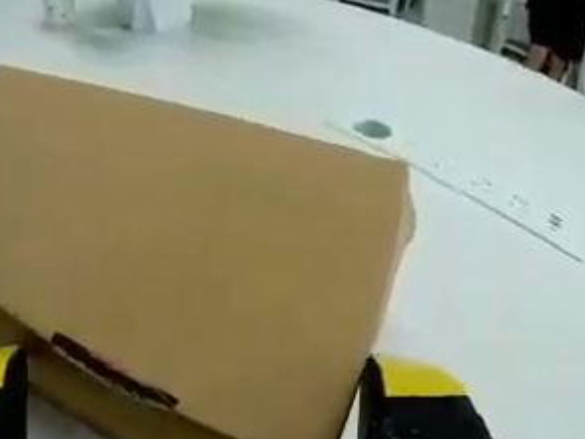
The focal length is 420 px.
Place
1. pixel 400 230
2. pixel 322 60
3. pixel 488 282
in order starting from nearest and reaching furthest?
pixel 400 230, pixel 488 282, pixel 322 60

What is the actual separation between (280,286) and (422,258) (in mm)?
195

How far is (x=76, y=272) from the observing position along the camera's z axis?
115 millimetres

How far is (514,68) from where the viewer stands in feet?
2.487

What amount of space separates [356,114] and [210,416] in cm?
41.5

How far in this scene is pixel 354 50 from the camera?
66.2 centimetres

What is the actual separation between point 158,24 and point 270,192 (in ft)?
1.984

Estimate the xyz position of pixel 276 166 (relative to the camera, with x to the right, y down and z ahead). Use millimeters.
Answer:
(-6, -22, 174)

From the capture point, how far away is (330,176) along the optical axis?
0.174m

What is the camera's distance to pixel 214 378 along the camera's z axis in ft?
0.323

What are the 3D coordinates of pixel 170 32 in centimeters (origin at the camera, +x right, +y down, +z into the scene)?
(-19.5, -31.2, 63.3)

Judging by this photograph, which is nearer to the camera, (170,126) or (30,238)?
(30,238)

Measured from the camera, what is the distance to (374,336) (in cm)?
11.9

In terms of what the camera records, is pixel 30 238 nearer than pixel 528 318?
Yes

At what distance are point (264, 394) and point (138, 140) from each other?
12.8cm

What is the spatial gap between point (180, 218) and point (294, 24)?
0.720 meters

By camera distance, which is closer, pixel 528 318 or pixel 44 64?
pixel 528 318

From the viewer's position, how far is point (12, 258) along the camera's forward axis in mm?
113

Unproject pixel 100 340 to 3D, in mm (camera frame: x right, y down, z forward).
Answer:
(-48, 33, 100)

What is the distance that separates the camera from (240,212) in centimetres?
14.9

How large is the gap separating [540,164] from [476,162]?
10.5 cm

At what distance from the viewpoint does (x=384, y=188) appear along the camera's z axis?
17.5 centimetres

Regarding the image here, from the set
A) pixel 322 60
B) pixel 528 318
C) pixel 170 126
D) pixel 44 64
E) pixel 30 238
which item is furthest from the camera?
pixel 322 60
